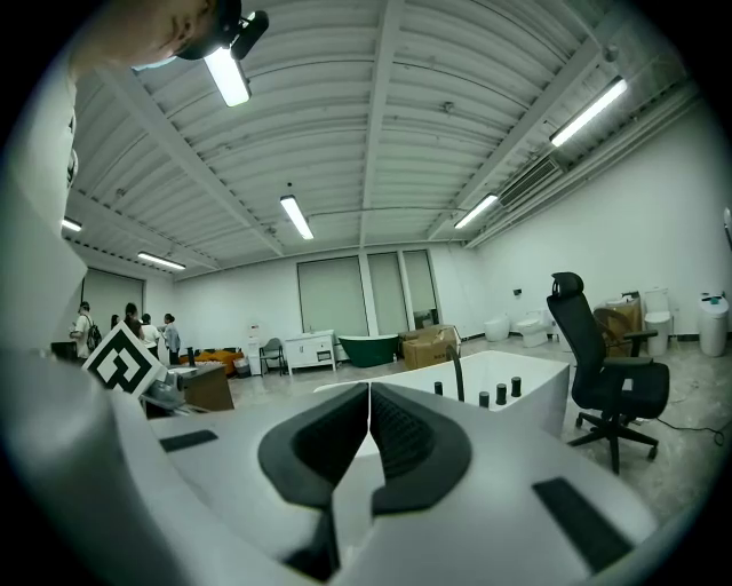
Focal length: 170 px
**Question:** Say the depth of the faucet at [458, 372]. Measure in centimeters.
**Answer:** roughly 58.4 cm

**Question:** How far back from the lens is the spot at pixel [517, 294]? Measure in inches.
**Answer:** roughly 128.7 in

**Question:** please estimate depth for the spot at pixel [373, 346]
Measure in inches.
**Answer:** roughly 133.6 in

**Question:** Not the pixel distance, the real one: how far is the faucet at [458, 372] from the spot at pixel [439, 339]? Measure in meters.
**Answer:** roughly 2.237 m

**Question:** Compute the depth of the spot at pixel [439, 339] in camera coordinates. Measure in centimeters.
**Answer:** roughly 262.9 cm

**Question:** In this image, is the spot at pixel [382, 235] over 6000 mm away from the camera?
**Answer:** no

